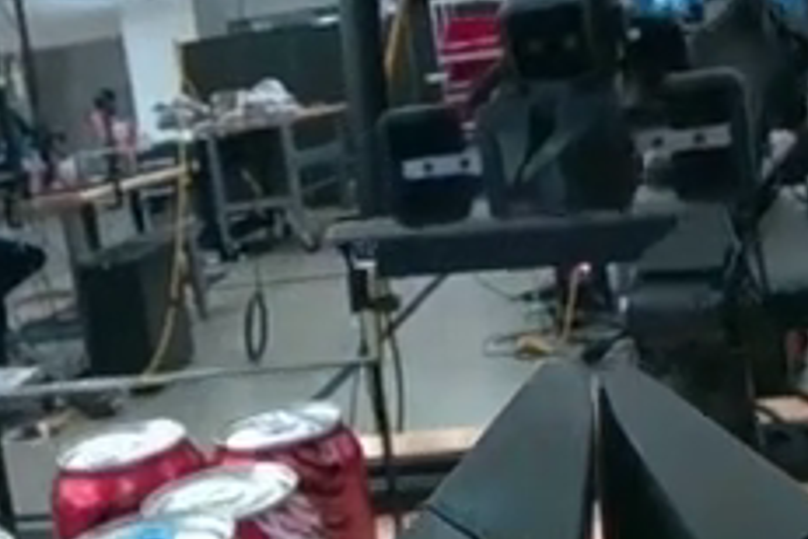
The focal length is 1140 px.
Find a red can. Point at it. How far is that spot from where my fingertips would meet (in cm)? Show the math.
Where the fingertips would meet: pixel (594, 415), depth ≈ 11.0 cm
Red can: pixel (134, 456), depth ≈ 45.9 cm
Ahead = object depth - fingertip depth = 45.9 - 11.0 = 34.9 cm
Right of the fingertips ≈ -15.4 cm
Down from the fingertips ≈ 7.8 cm
Total distance = √(ahead² + right² + down²) = √(34.9² + (-15.4)² + 7.8²) = 38.9 cm
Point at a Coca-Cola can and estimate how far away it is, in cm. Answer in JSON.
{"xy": [243, 491], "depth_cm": 39.5}
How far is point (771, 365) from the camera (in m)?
0.80
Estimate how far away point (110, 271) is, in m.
4.51
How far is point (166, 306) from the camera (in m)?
4.73
